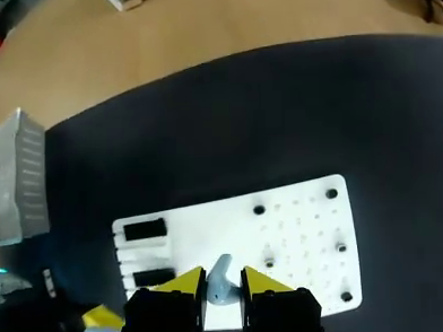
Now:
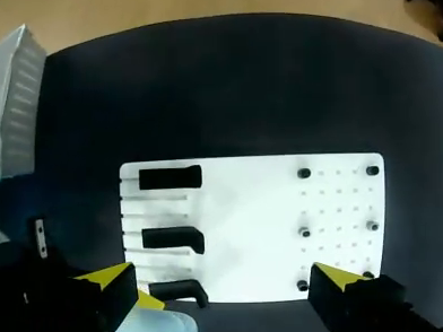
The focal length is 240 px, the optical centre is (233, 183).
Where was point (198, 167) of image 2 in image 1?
[164, 219]
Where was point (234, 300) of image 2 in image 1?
[219, 328]
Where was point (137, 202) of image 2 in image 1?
[129, 251]
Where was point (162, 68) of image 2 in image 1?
[133, 134]
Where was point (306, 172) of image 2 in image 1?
[262, 208]
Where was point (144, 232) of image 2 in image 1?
[134, 275]
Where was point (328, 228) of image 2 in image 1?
[294, 256]
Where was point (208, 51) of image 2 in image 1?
[167, 112]
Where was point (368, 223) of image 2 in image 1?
[337, 244]
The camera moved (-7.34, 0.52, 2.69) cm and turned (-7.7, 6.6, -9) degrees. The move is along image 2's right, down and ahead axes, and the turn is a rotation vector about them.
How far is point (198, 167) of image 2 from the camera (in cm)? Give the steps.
In image 1: (164, 219)
Lens distortion: small
Without the rotation = (164, 219) rotated by (7.7, -6.6, 9) degrees = (131, 174)
Disparity in x = 131 - 198 = -67 px
Pixels from centre = 131 - 233 = -102 px
Depth = (focal length * move right - pixels from centre * move ahead) / disparity = (240 * (-7.34) - (-102) * 2.69) / (-67) = (-1761.6 - (-274.38)) / (-67) = -1487.22 / (-67) = 22.2 cm
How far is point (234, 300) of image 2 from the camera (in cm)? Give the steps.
In image 1: (219, 328)
Lens distortion: too large to triangulate
Depth: about 24.3 cm
